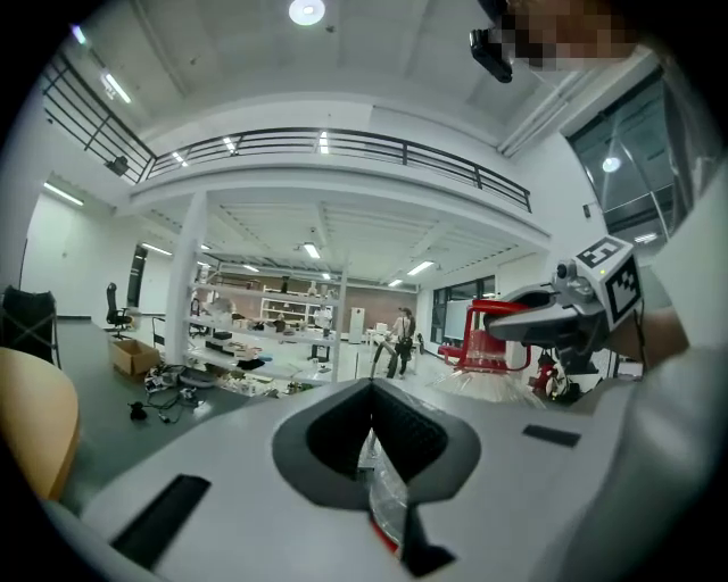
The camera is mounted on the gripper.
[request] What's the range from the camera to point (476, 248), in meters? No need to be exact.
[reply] 3.29 meters.
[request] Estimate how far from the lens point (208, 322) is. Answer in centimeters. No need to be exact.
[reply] Depth: 155 centimeters.
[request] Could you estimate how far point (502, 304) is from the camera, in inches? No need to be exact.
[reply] It's about 7 inches away.
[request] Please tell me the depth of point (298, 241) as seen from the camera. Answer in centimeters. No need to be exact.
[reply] 388 centimeters.
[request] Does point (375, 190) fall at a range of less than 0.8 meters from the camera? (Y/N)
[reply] N.
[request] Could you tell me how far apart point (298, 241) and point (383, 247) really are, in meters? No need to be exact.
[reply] Roughly 2.04 meters.
